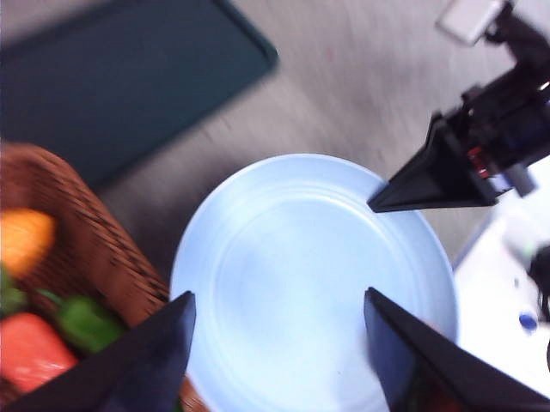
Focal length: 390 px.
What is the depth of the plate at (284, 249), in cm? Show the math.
Actual span ≈ 18.9 cm
Edge pixels: (172, 283), (452, 283)
Apparent span = 452 - 172 = 280 px
Distance = focal length * actual span / apparent span = 390 * 18.9 / 280 = 26.3 cm
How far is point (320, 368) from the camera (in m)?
0.263
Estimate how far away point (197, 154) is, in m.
0.377
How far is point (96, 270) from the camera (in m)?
0.285
